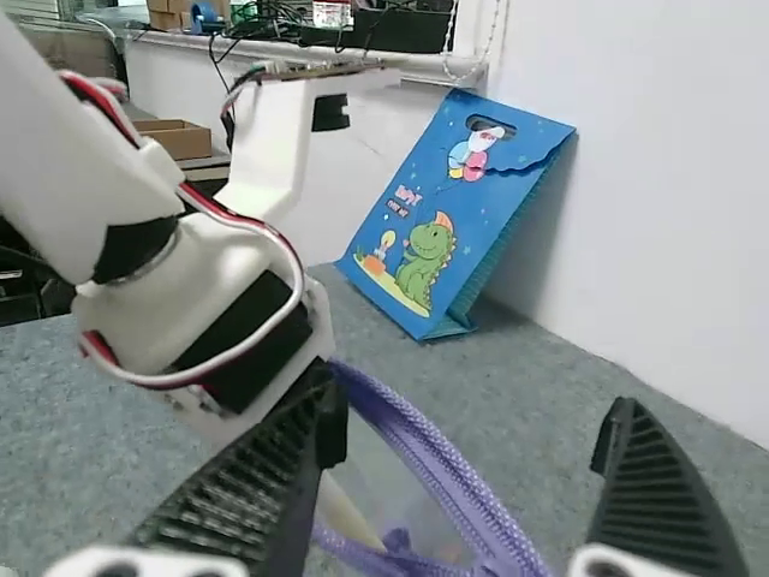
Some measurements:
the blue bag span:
256 millimetres
